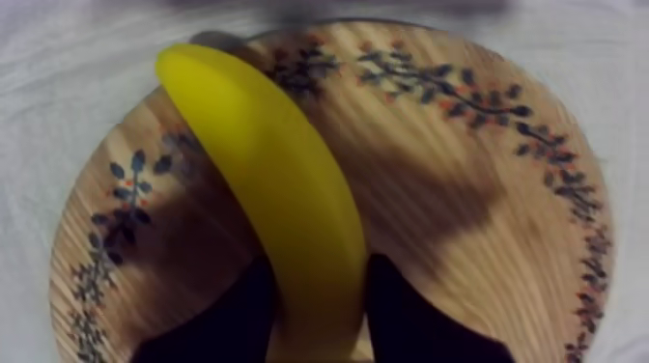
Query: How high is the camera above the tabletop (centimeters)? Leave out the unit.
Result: 13.9
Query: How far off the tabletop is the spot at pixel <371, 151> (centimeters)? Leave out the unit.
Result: 0.0
